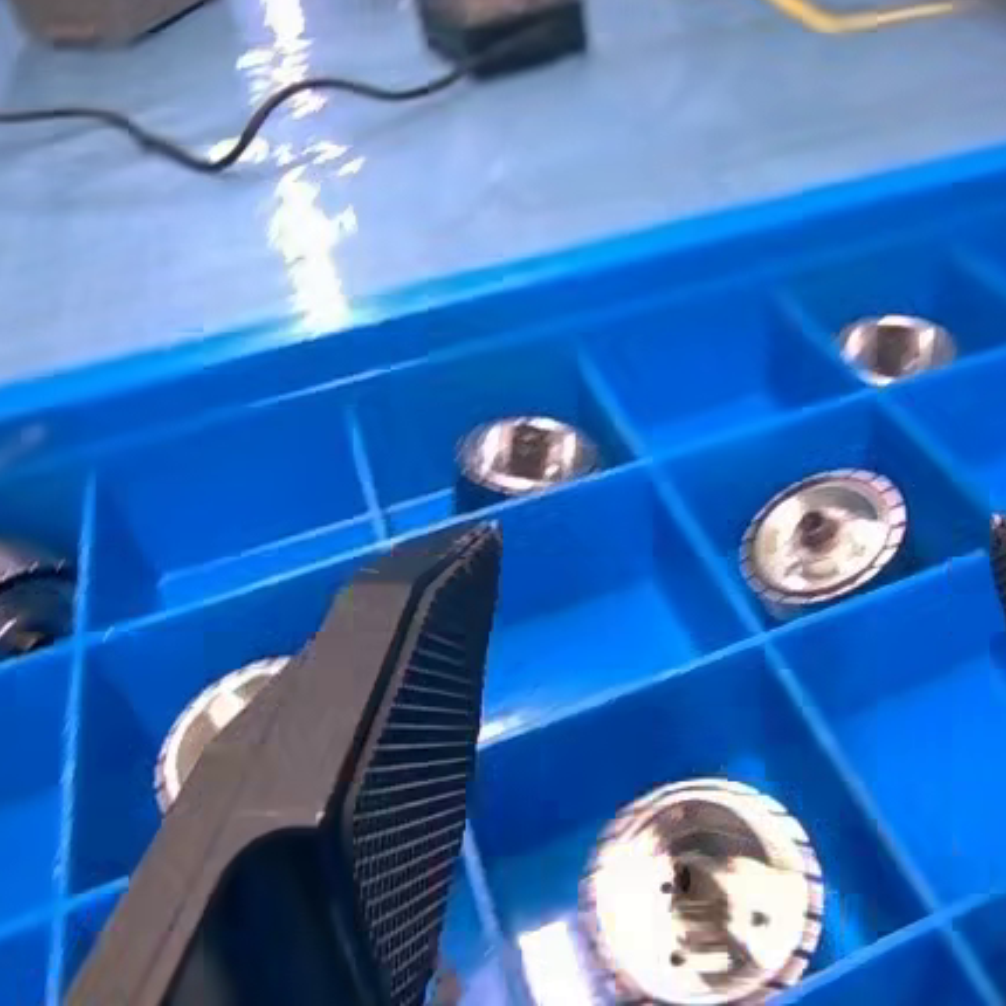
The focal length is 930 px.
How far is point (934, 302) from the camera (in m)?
0.253
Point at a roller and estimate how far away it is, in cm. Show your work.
Pixel: (700, 904)
Edges: (579, 891), (822, 891)
Size in pixels = 822 - 579 = 243 px
Actual size ≈ 3.9 cm
Depth = focal length · actual size / size in pixels = 930 · 3.9 / 243 = 14.9 cm
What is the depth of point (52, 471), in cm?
19.0
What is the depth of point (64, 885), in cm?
13.1
